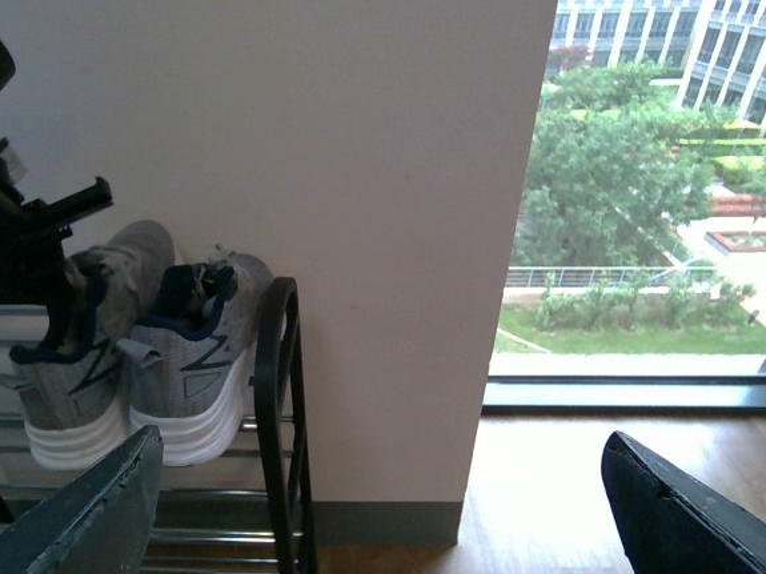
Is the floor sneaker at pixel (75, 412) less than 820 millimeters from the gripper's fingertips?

Yes.

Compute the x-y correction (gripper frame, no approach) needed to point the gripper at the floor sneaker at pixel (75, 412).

202 millimeters to the left and 178 millimeters down.

